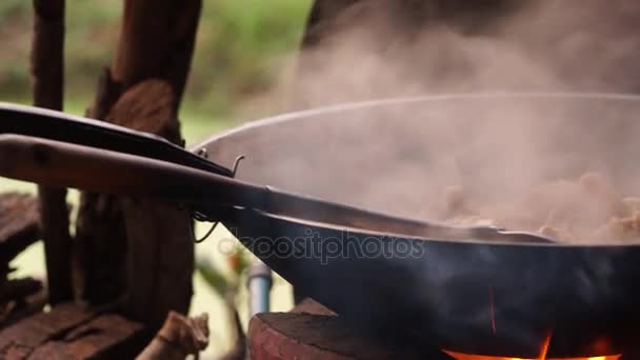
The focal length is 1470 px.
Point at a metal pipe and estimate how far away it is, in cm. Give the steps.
Position in the image: (259, 288)
Opposite edges: (258, 313), (260, 261)
Span in the image = sqrt((260 - 258)^2 + (313 - 261)^2) = 52 px
Physical span ≈ 4.8 cm
Distance from the camera = focal length * physical span / span in the image = 1470 * 4.8 / 52 = 135.7 cm
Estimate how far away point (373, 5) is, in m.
1.654
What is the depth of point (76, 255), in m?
1.533
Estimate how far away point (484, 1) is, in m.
1.647
